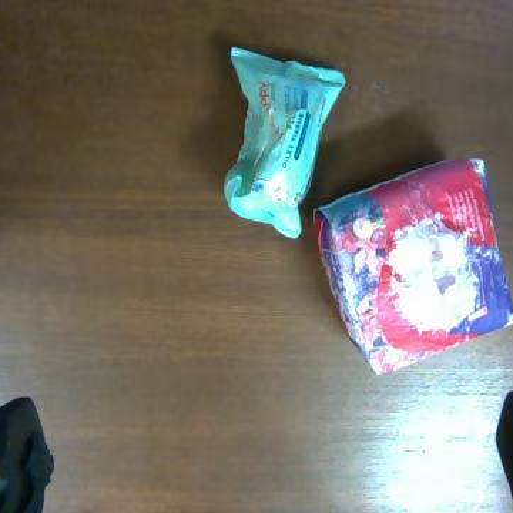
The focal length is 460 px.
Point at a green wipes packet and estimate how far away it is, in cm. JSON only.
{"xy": [289, 90], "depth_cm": 31.2}
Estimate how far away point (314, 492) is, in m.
0.41
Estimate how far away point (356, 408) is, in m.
0.41
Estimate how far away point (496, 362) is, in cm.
41.5
